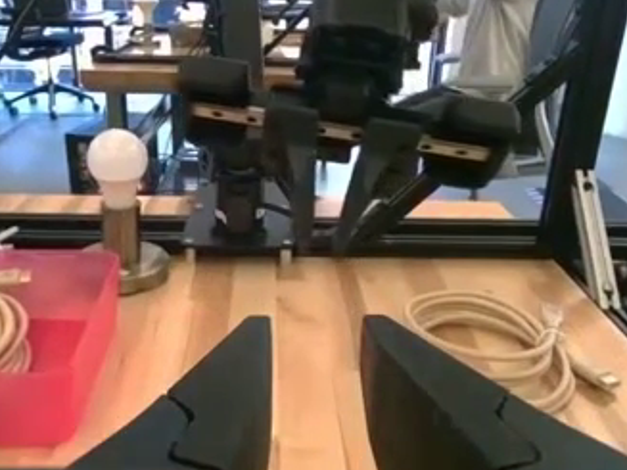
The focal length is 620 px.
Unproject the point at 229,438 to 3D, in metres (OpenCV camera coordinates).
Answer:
(-0.009, 0.021, 0.064)

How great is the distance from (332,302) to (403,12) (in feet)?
1.157

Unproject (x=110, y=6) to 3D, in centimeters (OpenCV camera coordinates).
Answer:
(-136.6, -153.0, 406.8)

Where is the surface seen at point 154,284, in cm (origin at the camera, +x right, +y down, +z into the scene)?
(-16.6, 5.2, 63.3)

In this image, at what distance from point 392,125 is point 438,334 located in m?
0.281

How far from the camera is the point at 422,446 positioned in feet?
0.256

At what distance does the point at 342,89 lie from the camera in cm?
34.7

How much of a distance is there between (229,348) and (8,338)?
45.3 centimetres

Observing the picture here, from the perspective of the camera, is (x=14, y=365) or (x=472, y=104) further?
(x=14, y=365)

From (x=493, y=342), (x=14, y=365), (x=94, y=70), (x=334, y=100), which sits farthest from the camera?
(x=94, y=70)

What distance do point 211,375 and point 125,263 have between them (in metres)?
0.580

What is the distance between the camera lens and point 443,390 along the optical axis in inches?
3.05

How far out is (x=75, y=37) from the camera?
408.7cm

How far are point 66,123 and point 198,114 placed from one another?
423.4cm

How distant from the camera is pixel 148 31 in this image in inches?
90.30

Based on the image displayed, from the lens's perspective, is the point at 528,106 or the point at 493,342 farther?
the point at 528,106

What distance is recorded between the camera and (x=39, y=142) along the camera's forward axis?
3811mm

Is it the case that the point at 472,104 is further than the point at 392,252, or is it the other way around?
the point at 392,252

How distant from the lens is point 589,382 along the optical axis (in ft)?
1.720

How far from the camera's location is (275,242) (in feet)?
2.283

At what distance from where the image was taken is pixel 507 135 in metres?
0.360

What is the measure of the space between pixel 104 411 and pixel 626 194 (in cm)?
323.4

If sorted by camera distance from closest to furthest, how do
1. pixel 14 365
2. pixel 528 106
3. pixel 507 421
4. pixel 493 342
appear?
pixel 507 421 < pixel 14 365 < pixel 493 342 < pixel 528 106
